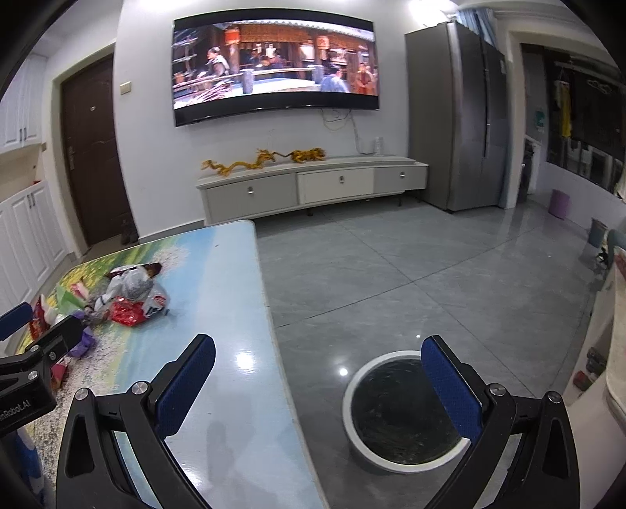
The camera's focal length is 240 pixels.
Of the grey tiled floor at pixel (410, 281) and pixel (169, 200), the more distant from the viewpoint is pixel (169, 200).
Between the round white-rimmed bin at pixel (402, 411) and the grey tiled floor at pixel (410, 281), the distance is 69 centimetres.
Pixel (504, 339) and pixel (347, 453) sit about 71 centimetres from each other.
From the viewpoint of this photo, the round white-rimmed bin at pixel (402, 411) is 47 centimetres away.
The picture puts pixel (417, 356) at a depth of 43 centimetres.
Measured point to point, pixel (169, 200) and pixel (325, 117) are 133 centimetres apart.
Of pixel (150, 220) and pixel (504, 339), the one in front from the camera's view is pixel (504, 339).
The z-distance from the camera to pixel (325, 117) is 161 centimetres.
